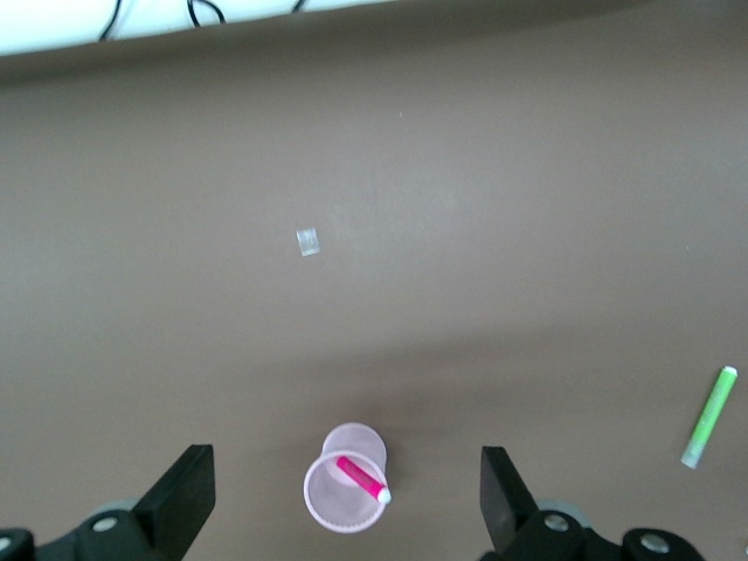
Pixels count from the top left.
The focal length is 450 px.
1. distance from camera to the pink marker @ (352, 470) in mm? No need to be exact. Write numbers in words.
five hundred seven millimetres
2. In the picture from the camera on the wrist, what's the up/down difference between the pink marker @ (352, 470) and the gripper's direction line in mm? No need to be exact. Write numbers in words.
one hundred seventy-five millimetres down
